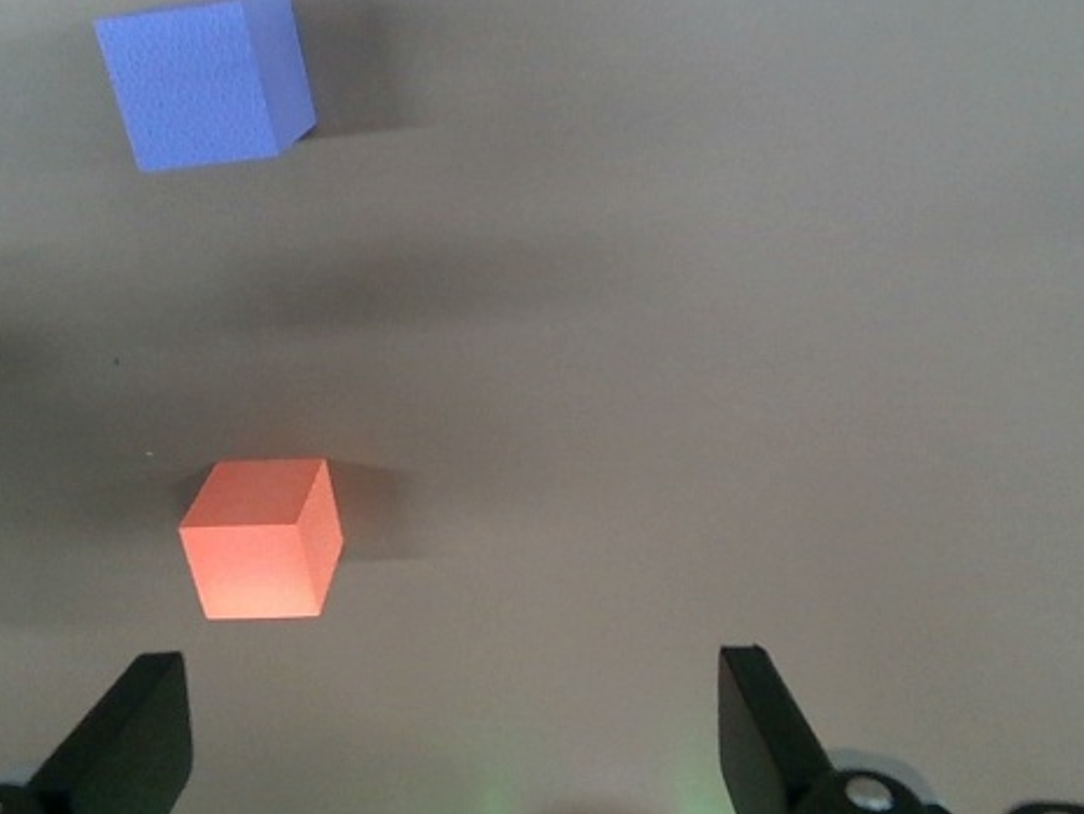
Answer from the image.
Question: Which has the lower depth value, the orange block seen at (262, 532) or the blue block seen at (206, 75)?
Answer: The blue block.

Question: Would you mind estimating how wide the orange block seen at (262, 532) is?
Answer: Roughly 3.3 inches.

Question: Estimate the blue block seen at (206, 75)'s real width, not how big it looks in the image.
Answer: Roughly 3.1 inches.

